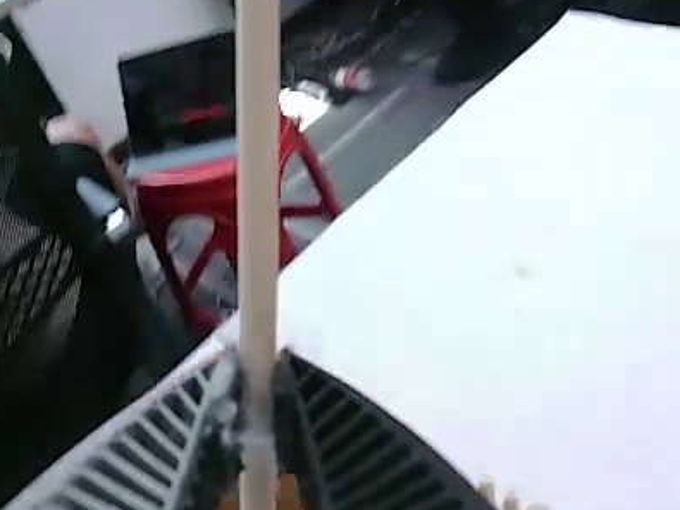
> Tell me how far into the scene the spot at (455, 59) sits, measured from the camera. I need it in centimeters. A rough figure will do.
about 211 cm
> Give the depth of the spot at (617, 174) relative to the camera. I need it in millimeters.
about 580 mm
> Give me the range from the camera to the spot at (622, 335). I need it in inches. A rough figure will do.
about 19 in
